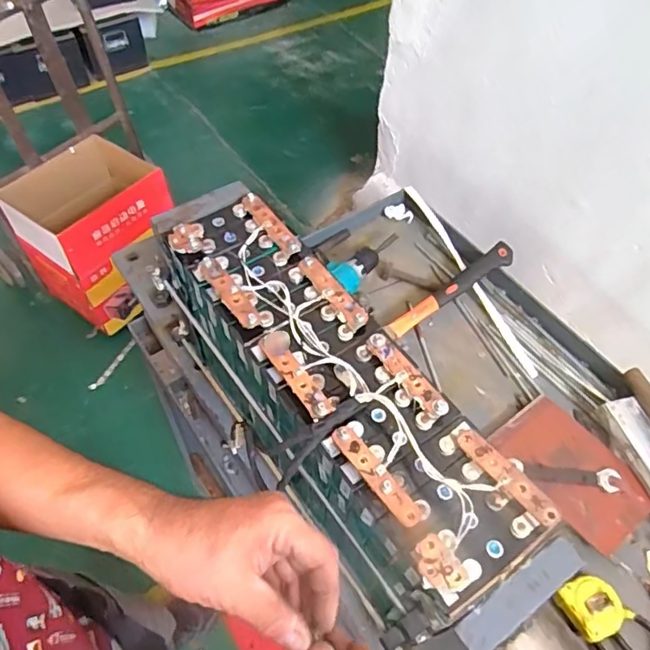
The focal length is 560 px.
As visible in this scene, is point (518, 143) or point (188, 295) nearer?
point (188, 295)

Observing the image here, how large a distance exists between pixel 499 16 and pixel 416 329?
0.970 m

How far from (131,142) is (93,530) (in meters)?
1.705

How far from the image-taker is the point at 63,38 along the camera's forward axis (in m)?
2.177

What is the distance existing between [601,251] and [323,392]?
3.585 feet

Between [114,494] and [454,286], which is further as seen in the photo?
[454,286]

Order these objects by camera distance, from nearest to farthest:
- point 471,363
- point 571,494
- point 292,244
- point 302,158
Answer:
1. point 292,244
2. point 571,494
3. point 471,363
4. point 302,158

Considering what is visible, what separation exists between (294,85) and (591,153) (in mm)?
1723

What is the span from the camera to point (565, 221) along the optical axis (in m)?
1.442

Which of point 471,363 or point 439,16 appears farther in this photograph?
point 439,16

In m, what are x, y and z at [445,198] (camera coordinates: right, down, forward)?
(0.369, -0.385, 1.718)

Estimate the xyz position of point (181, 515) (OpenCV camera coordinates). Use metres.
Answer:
(-0.093, 0.124, 0.357)

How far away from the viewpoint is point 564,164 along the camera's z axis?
1.425m

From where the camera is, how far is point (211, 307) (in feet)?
2.060

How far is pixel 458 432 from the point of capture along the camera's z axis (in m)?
0.519

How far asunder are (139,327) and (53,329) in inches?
43.30

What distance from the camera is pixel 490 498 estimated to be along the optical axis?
1.619ft

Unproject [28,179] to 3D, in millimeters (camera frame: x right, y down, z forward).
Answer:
(-851, -415, 1585)

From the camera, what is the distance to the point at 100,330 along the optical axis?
5.467 feet

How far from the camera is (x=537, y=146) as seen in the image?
1474 mm

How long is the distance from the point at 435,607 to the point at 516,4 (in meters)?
1.445

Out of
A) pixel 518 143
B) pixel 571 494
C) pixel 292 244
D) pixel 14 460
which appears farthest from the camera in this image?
pixel 518 143

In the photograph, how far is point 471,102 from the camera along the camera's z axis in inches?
62.21
